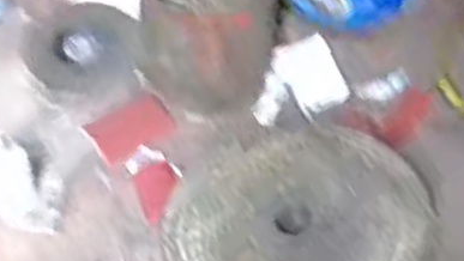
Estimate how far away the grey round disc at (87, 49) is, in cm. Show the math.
Opposite edges: (24, 49), (137, 49)
Actual size ≈ 8.5 cm
Apparent size = 137 - 24 = 113 px
Focal length ≈ 950 px
Distance = focal length * actual size / apparent size = 950 * 8.5 / 113 = 71.5 cm
